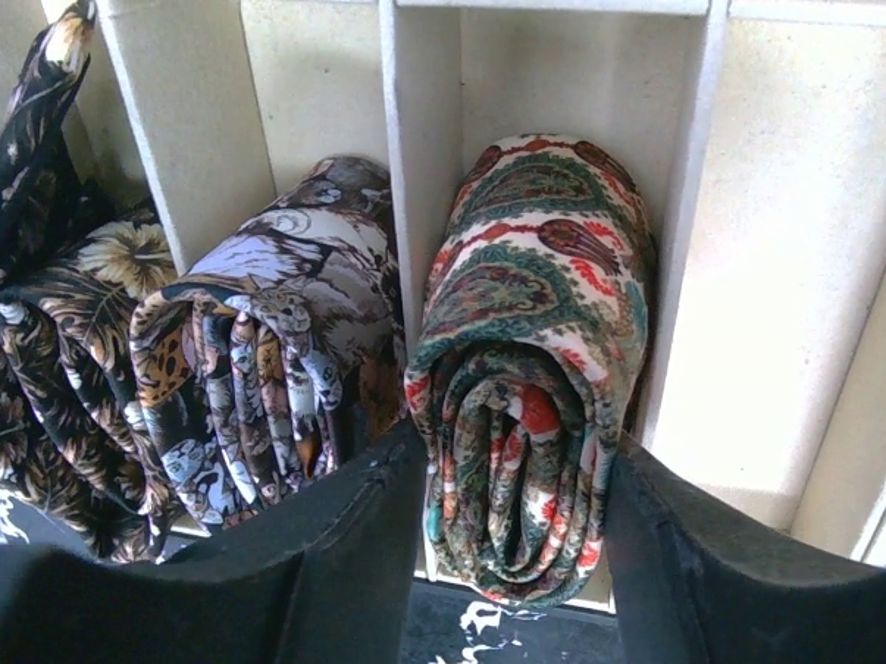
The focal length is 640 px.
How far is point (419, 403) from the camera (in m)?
0.13
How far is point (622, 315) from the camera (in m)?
0.13
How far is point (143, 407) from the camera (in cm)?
14.8
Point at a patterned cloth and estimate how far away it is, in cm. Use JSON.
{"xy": [528, 359], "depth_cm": 12.1}
